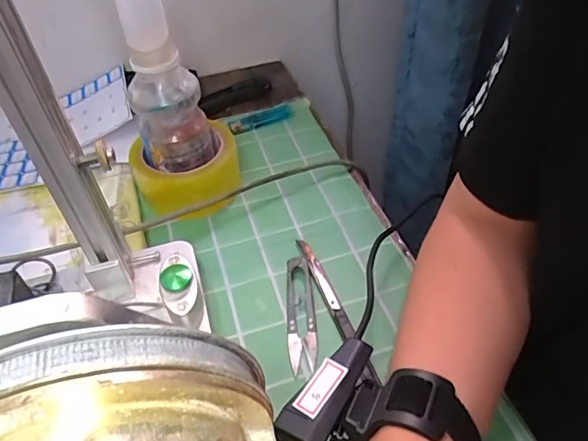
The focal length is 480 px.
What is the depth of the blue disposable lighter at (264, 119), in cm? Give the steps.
Edge pixels: (229, 128), (291, 109)
Physical span ≈ 7.9 cm
Apparent span = √((291 − 229)² + (128 − 109)²) = 65 px
Distance from the camera = focal length × physical span ÷ apparent span = 480 × 7.9 ÷ 65 = 58.3 cm
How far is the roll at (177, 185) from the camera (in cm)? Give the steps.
Edge pixels: (135, 182), (239, 157)
Physical span ≈ 10.8 cm
Apparent span = √((239 − 135)² + (182 − 157)²) = 107 px
Distance from the camera = focal length × physical span ÷ apparent span = 480 × 10.8 ÷ 107 = 48.4 cm
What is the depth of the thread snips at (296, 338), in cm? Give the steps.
Edge pixels: (300, 256), (306, 378)
Physical span ≈ 9.7 cm
Apparent span = √((306 − 300)² + (378 − 256)²) = 122 px
Distance from the camera = focal length × physical span ÷ apparent span = 480 × 9.7 ÷ 122 = 38.2 cm
